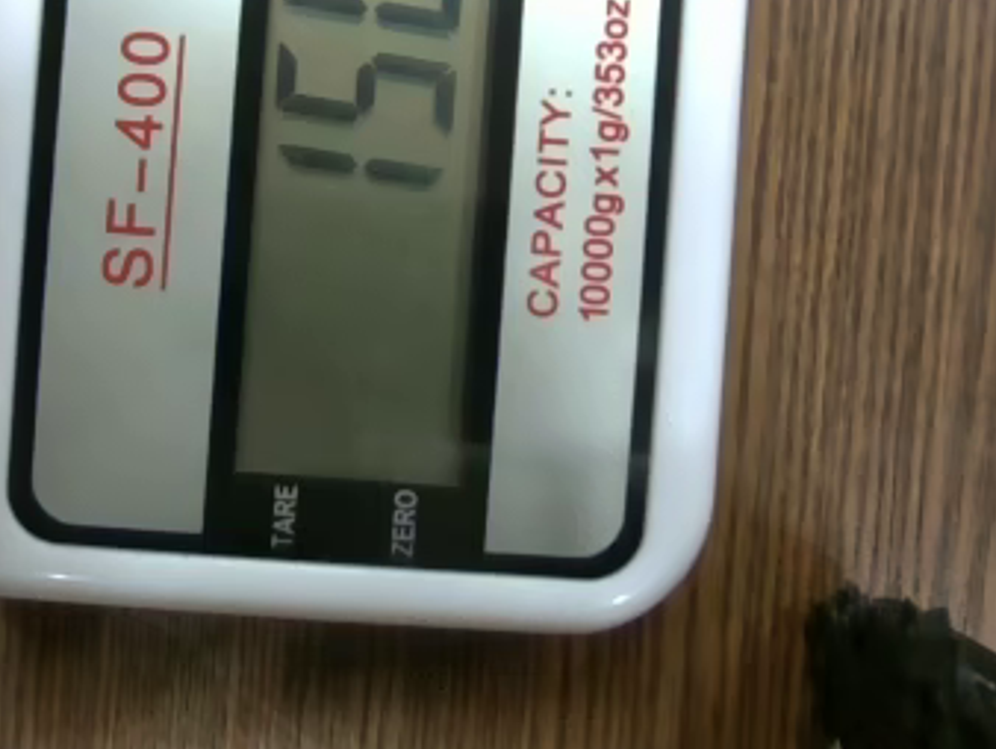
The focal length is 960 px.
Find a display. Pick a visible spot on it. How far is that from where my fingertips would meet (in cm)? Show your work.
Where the fingertips would meet: at (392, 640), depth: about 9.5 cm
Display: at (363, 210), depth: about 8.4 cm
Forward = object depth - fingertip depth = 8.4 - 9.5 = -1.1 cm
Right of the fingertips: about -0.2 cm
Down from the fingertips: about -4.2 cm
Straight-line distance = sqrt(forward^2 + right^2 + down^2) = sqrt((-1.1)^2 + (-0.2)^2 + (-4.2)^2) = 4.3 cm
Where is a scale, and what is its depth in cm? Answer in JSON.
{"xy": [181, 287], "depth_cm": 8.4}
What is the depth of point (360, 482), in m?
0.08
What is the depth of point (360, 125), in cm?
8.4
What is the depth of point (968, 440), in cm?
9.8
